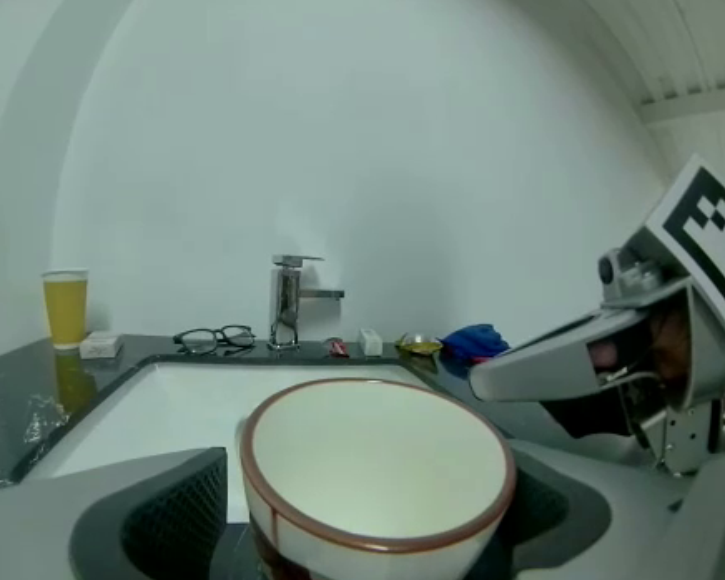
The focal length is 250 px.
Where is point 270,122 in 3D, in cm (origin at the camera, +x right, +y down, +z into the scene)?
(-18.8, -35.5, 47.1)

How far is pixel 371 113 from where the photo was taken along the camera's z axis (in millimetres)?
535

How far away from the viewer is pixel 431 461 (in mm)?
63

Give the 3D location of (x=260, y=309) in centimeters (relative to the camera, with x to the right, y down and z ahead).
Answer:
(-20.6, 3.7, 48.3)

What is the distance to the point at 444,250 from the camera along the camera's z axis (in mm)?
609

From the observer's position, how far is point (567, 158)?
786 millimetres

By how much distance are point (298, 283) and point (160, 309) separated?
289 millimetres

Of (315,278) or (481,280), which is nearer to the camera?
(315,278)

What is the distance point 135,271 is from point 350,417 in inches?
21.71

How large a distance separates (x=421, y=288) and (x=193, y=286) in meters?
0.494

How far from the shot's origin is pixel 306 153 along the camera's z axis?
49.9 cm

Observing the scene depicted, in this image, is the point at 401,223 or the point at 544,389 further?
the point at 401,223

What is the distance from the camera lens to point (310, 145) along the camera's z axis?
0.500 m

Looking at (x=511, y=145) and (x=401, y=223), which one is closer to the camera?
(x=401, y=223)

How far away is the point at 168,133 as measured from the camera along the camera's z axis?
40.5 centimetres

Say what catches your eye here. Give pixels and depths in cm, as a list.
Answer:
- cup [376, 491]: 5.3 cm

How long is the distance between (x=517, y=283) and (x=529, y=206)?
0.249 m

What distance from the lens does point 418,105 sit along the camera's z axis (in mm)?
569
